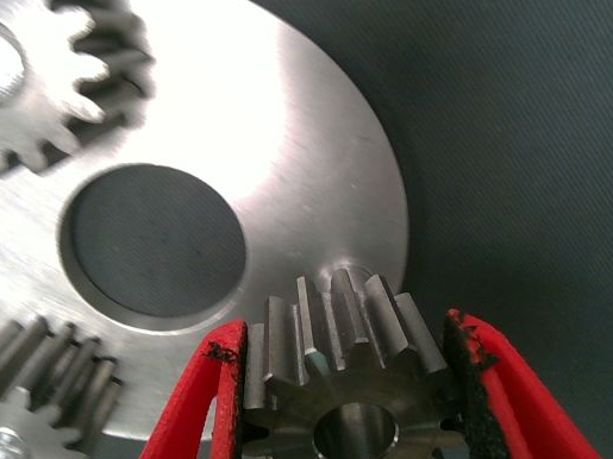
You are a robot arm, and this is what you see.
**Question:** The spot at pixel <439, 440> — depth?
[1] 8.8 cm [2] 16.8 cm
**Answer:** [1] 8.8 cm

**Question:** Please tell me the depth of the spot at pixel <248, 266> as seen from the camera.
[1] 19.8 cm [2] 12.7 cm [3] 48.1 cm [4] 30.9 cm
**Answer:** [2] 12.7 cm

**Question:** Depth reading at the spot at pixel <160, 343>?
[1] 44.2 cm [2] 13.5 cm [3] 20.1 cm [4] 29.8 cm
**Answer:** [2] 13.5 cm

**Question:** the spot at pixel <289, 373> or the spot at pixel <406, 218> nearer to camera
[1] the spot at pixel <406, 218> [2] the spot at pixel <289, 373>
**Answer:** [2] the spot at pixel <289, 373>

**Question:** If I'm looking through this camera, how far away is the spot at pixel <605, 168>?
[1] 12.6 cm [2] 5.7 cm [3] 18.7 cm [4] 8.4 cm
**Answer:** [1] 12.6 cm

**Question:** does the spot at pixel <537, 343> exceed 9 cm in distance from the camera
[1] No [2] Yes
**Answer:** [2] Yes

